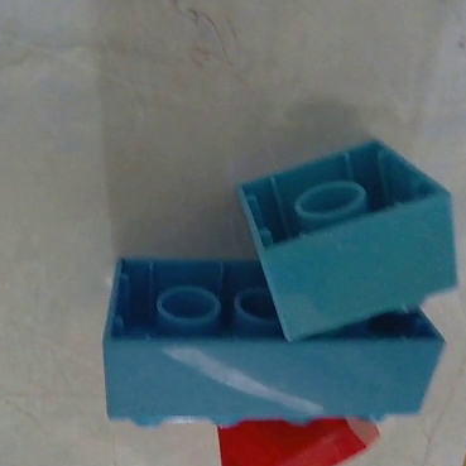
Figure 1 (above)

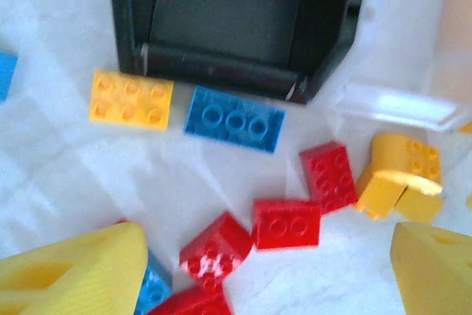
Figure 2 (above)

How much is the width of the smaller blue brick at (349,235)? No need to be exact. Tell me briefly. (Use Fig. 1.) Probably around 3 cm.
